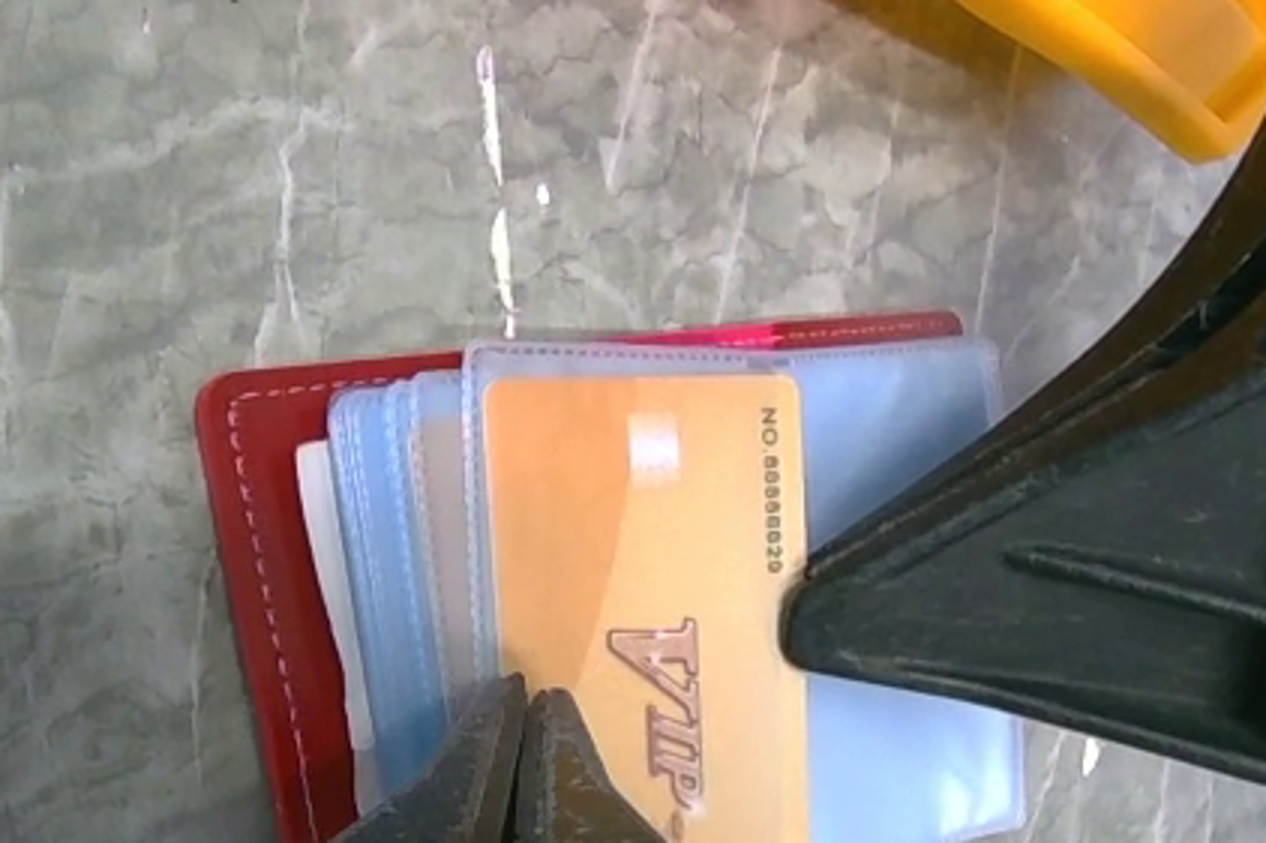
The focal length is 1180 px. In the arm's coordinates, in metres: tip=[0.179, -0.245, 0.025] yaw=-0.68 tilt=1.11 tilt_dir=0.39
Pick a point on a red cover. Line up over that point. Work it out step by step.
Red cover: pixel (256, 412)
Where the gripper would land: (453, 702)
Gap right in the image ≈ -0.032 m
Gap up in the image ≈ 0.036 m
Image right, in the arm's axes = (cos(yaw), sin(yaw)) = (cos(-0.68), sin(-0.68)) = (0.778, -0.629)
Image up, in the arm's axes = (-sin(yaw), cos(yaw)) = (0.629, 0.778)
Move = gap right × image right + gap up × image up = -0.032 × (0.778, -0.629) + 0.036 × (0.629, 0.778) = (-0.002, 0.048) m
Target = tip + move = (0.179, -0.245) + (-0.002, 0.048) = (0.177, -0.197) m
Distance to move = √((-0.002)² + 0.048²) = 0.048 m
Lined up before moving (within 0.02 m)? 0.048 ≥ 0.02, so no
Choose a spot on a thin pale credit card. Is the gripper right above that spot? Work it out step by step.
Thin pale credit card: pixel (649, 496)
Where the gripper would land: (453, 702)
Gap right in the image ≈ 0.022 m
Gap up in the image ≈ 0.029 m
Image right, in the arm's axes = (cos(yaw), sin(yaw)) = (cos(-0.68), sin(-0.68)) = (0.778, -0.629)
Image up, in the arm's axes = (-sin(yaw), cos(yaw)) = (0.629, 0.778)
Move = gap right × image right + gap up × image up = 0.022 × (0.778, -0.629) + 0.029 × (0.629, 0.778) = (0.035, 0.009) m
Target = tip + move = (0.179, -0.245) + (0.035, 0.009) = (0.214, -0.236) m
Distance to move = √(0.035² + 0.009²) = 0.036 m
Lined up (within 0.02 m)? 0.036 ≥ 0.02, so no
